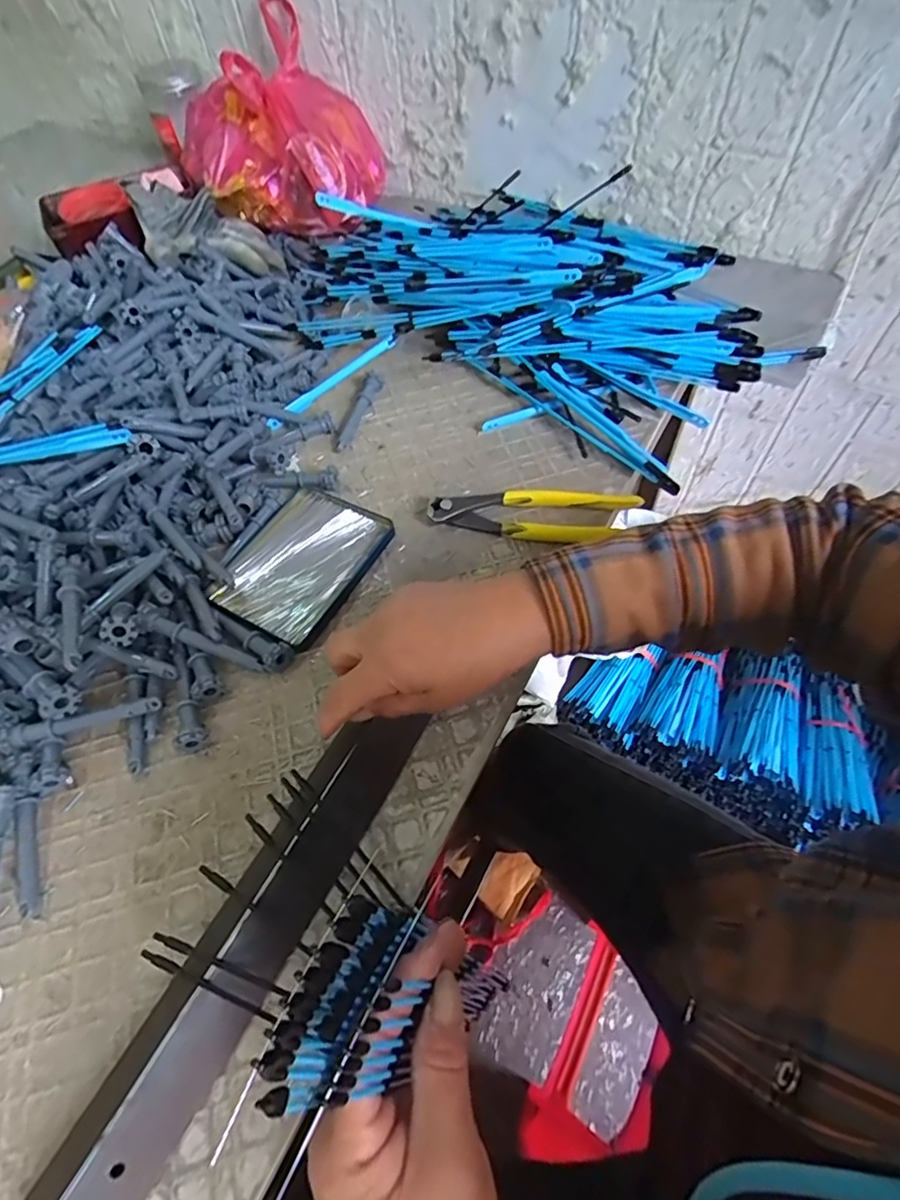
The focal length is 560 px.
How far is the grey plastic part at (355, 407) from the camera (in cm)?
52.5
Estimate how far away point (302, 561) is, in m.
0.434
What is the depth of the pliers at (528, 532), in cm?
44.4
